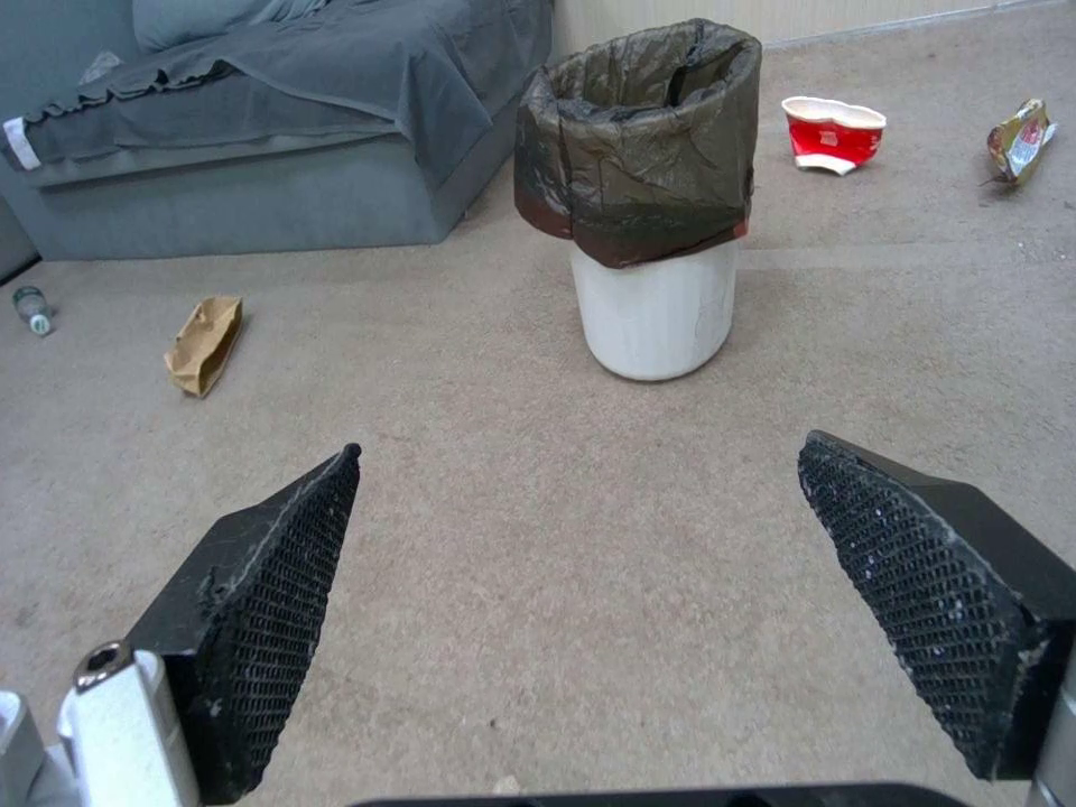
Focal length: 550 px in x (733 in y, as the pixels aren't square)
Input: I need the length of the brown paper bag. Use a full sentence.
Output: The object referred to as the brown paper bag is roughly 0.191 m long.
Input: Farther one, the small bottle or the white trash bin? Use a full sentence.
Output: Of the small bottle and the white trash bin, the more remote from the camera is the small bottle.
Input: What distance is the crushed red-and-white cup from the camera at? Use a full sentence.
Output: The z-distance from the camera to the crushed red-and-white cup is 0.939 m.
